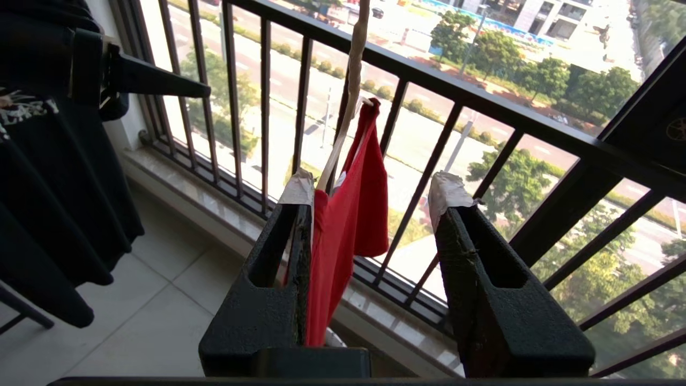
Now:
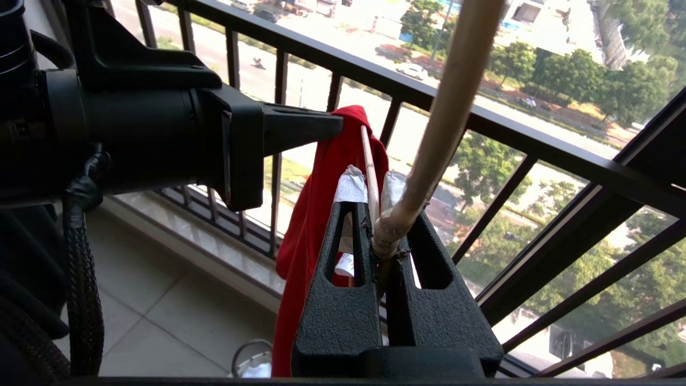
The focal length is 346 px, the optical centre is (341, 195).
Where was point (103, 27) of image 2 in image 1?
moved
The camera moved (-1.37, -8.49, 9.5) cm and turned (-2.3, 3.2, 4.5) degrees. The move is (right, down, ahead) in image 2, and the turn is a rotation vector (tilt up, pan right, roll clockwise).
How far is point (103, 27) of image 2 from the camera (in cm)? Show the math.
In image 1: it moved, so can't triangulate
Estimated depth ≈ 14.4 cm
